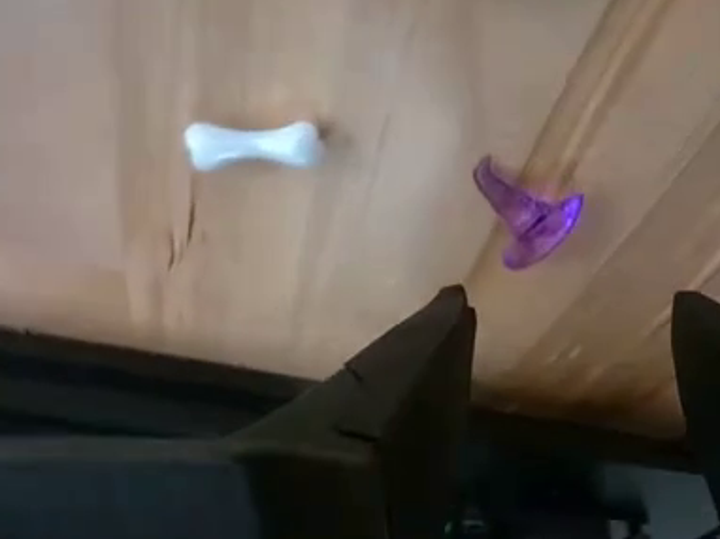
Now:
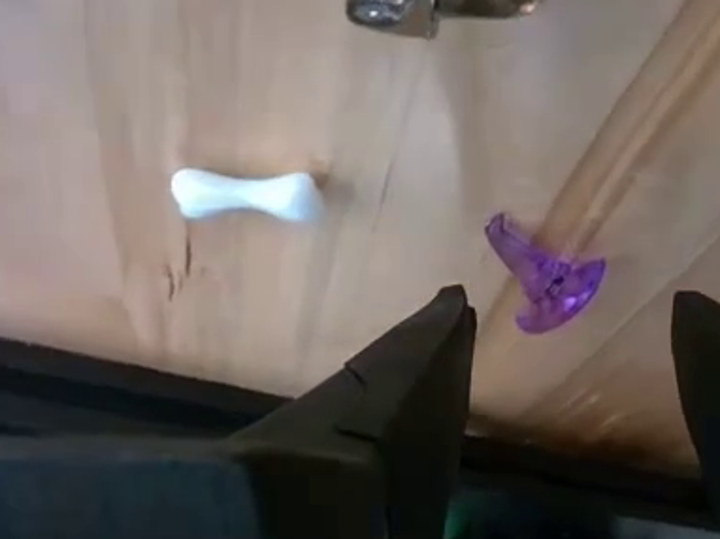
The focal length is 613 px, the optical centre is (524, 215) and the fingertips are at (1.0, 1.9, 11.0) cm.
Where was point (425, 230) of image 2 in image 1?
[418, 176]
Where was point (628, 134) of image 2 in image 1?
[598, 72]
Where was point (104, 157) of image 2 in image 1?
[117, 116]
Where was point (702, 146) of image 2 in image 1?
[662, 80]
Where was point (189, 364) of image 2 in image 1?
[184, 340]
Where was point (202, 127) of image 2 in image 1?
[212, 79]
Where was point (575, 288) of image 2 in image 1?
[556, 224]
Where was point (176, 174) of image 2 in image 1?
[186, 129]
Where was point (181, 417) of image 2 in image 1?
[176, 397]
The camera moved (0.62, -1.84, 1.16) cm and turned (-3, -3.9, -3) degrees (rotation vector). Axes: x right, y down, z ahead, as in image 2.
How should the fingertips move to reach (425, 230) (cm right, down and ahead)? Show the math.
Match in image 1: (418, 176)
Lens distortion: small
Without the rotation = (418, 176) rotated by (3, 3.9, 3) degrees = (463, 140)
Shift in y = 140 - 230 = -90 px
Pixels from centre = 140 - 215 = -75 px
Depth = (focal length * move down - pixels from centre * move ahead) / shift = (613 * (-1.84) - (-75) * 1.16) / (-90) = (-1127.92 - (-87)) / (-90) = -1040.92 / (-90) = 11.6 cm
Right of the camera = (x - centre x) * depth / focal length = (425 - 524) * 11.6 / 613 = -1.9 cm
Down from the camera = (y - centre y) * depth / focal length = (230 - 215) * 11.6 / 613 = 0.3 cm
Offset = (right, down, depth) - fingertips = (-1.9, 0.3, 11.6) - (1.0, 1.9, 11.0) = (-2.9, -1.6, 0.6) cm
Is that point where the fingertips would close? maybe
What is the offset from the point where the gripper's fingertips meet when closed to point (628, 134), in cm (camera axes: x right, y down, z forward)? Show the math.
Match in image 1: (598, 72)
Lens distortion: small
Without the rotation = (598, 72) rotated by (3, 3.9, 3) degrees = (651, 41)
Shift in y = 41 - 134 = -93 px
Pixels from centre = 41 - 215 = -174 px
Depth = (focal length * move down - pixels from centre * move ahead) / shift = (613 * (-1.84) - (-174) * 1.16) / (-93) = (-1127.92 - (-201.84)) / (-93) = -926.08 / (-93) = 10.0 cm
Right of the camera = (x - centre x) * depth / focal length = (628 - 524) * 10.0 / 613 = 1.7 cm
Down from the camera = (y - centre y) * depth / focal length = (134 - 215) * 10.0 / 613 = -1.3 cm
Offset = (right, down, depth) - fingertips = (1.7, -1.3, 10.0) - (1.0, 1.9, 11.0) = (0.7, -3.2, -1.0) cm
Is that point where the fingertips would close? no
